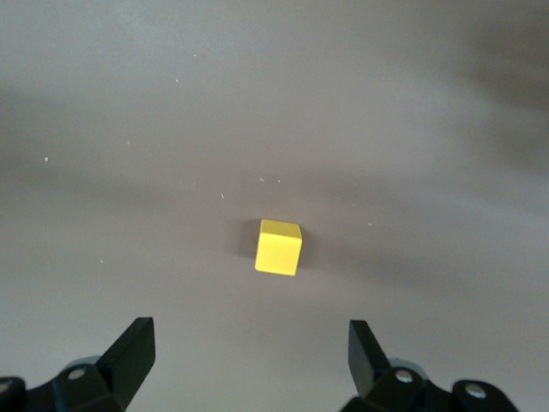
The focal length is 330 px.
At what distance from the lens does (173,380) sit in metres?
0.522

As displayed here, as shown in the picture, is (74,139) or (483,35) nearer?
(483,35)

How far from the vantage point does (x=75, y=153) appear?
1.322ft

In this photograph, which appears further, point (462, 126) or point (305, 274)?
point (305, 274)

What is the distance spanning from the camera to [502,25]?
0.360 metres

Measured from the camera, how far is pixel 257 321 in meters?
0.485

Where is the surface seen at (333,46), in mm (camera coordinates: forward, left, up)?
(366, -63, 178)

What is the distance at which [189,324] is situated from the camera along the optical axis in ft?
1.597

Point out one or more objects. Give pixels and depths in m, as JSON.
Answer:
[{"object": "block", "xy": [279, 246], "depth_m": 0.393}]

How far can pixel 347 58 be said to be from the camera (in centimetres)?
37.0

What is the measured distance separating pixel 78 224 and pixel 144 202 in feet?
0.316

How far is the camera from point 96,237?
0.440m

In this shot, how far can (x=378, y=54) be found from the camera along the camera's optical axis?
0.369 m

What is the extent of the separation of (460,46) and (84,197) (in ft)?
1.587

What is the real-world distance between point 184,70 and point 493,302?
521mm

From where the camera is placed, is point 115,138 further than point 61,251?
No

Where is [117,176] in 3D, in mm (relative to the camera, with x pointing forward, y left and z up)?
(413, 199, 39)

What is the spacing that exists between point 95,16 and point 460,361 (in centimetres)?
67.4
